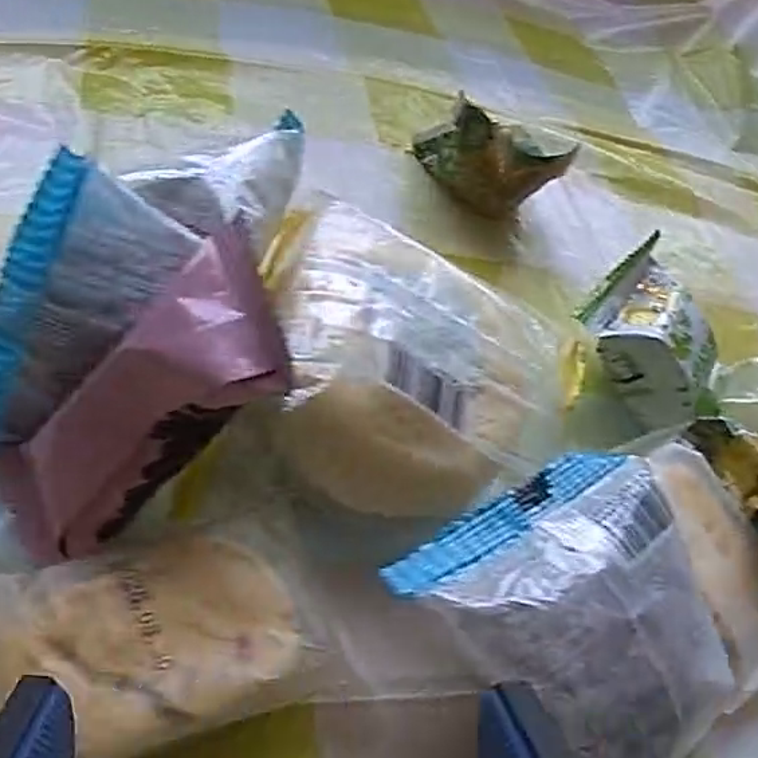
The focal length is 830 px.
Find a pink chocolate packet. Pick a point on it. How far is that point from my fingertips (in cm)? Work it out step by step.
Where the fingertips would meet: pixel (270, 694), depth ≈ 13.1 cm
Pink chocolate packet: pixel (205, 344), depth ≈ 15.2 cm
Forward = object depth - fingertip depth = 15.2 - 13.1 = 2.1 cm
Right of the fingertips ≈ -1.2 cm
Down from the fingertips ≈ -6.0 cm
Distance = √(forward² + right² + down²) = √(2.1² + (-1.2)² + (-6.0)²) = 6.5 cm
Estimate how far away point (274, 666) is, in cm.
16.5
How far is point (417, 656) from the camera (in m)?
0.190
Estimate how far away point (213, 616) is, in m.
0.167
